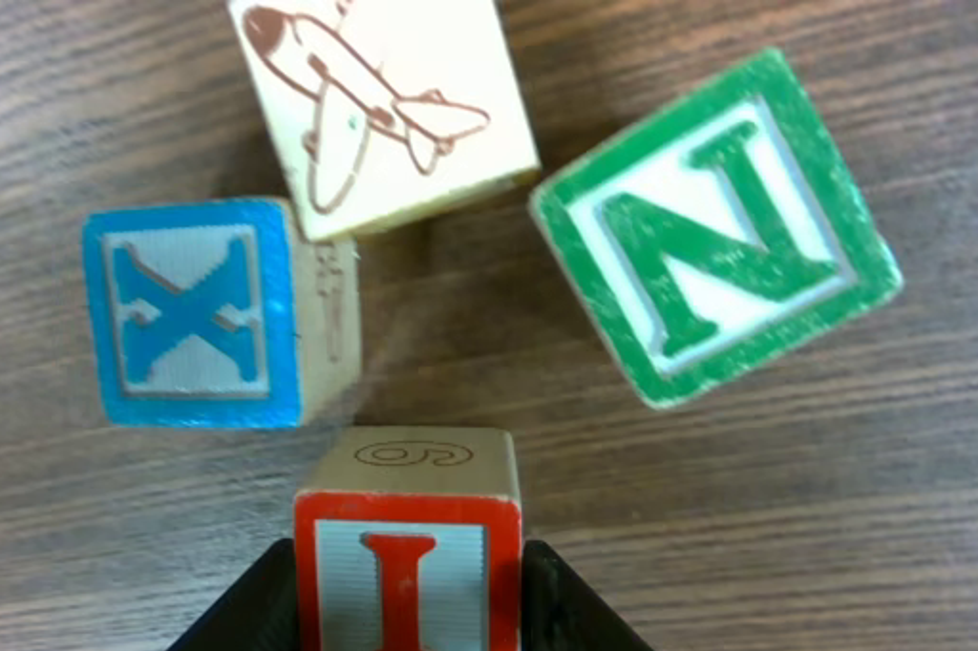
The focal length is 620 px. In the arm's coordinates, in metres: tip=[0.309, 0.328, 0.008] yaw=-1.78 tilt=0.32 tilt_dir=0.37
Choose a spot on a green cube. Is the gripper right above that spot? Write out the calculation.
Green cube: at (715, 230)
Spot straight below the gripper: (411, 569)
Offset right in the picture ≈ 0.036 m
Offset up in the picture ≈ 0.051 m
Picture right, in the arm's axes = (cos(yaw), sin(yaw)) = (cos(-1.78), sin(-1.78)) = (-0.208, -0.978)
Picture up, in the arm's axes = (-sin(yaw), cos(yaw)) = (0.978, -0.208)
Move = offset right * picture right + offset up * picture up = 0.036 * (-0.208, -0.978) + 0.051 * (0.978, -0.208) = (0.042, -0.046) m
New position = tip + move = (0.309, 0.328) + (0.042, -0.046) = (0.351, 0.282) m
Length of the move = sqrt(0.042^2 + (-0.046)^2) = 0.062 m
Lined up (within 0.02 m)? 0.062 >= 0.02, so no
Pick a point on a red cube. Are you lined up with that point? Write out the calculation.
Red cube: at (405, 573)
Spot straight below the gripper: (411, 569)
Offset right in the picture ≈ 0.002 m
Offset up in the picture ≈ 0.006 m
Picture right, in the arm's axes = (cos(yaw), sin(yaw)) = (cos(-1.78), sin(-1.78)) = (-0.208, -0.978)
Picture up, in the arm's axes = (-sin(yaw), cos(yaw)) = (0.978, -0.208)
Move = offset right * picture right + offset up * picture up = 0.002 * (-0.208, -0.978) + 0.006 * (0.978, -0.208) = (0.005, -0.003) m
New position = tip + move = (0.309, 0.328) + (0.005, -0.003) = (0.314, 0.325) m
Length of the move = sqrt(0.005^2 + (-0.003)^2) = 0.006 m
Lined up (within 0.02 m)? 0.006 < 0.02, so yes
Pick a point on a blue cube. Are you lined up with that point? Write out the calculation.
Blue cube: at (195, 317)
Spot straight below the gripper: (411, 569)
Offset right in the picture ≈ -0.027 m
Offset up in the picture ≈ 0.039 m
Picture right, in the arm's axes = (cos(yaw), sin(yaw)) = (cos(-1.78), sin(-1.78)) = (-0.208, -0.978)
Picture up, in the arm's axes = (-sin(yaw), cos(yaw)) = (0.978, -0.208)
Move = offset right * picture right + offset up * picture up = -0.027 * (-0.208, -0.978) + 0.039 * (0.978, -0.208) = (0.044, 0.018) m
New position = tip + move = (0.309, 0.328) + (0.044, 0.018) = (0.353, 0.346) m
Length of the move = sqrt(0.044^2 + 0.018^2) = 0.048 m
Lined up (within 0.02 m)? 0.048 >= 0.02, so no
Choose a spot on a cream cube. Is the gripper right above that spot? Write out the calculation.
Cream cube: at (379, 105)
Spot straight below the gripper: (411, 569)
Offset right in the picture ≈ -0.002 m
Offset up in the picture ≈ 0.065 m
Picture right, in the arm's axes = (cos(yaw), sin(yaw)) = (cos(-1.78), sin(-1.78)) = (-0.208, -0.978)
Picture up, in the arm's axes = (-sin(yaw), cos(yaw)) = (0.978, -0.208)
Move = offset right * picture right + offset up * picture up = -0.002 * (-0.208, -0.978) + 0.065 * (0.978, -0.208) = (0.064, -0.012) m
New position = tip + move = (0.309, 0.328) + (0.064, -0.012) = (0.373, 0.316) m
Length of the move = sqrt(0.064^2 + (-0.012)^2) = 0.065 m
Lined up (within 0.02 m)? 0.065 >= 0.02, so no
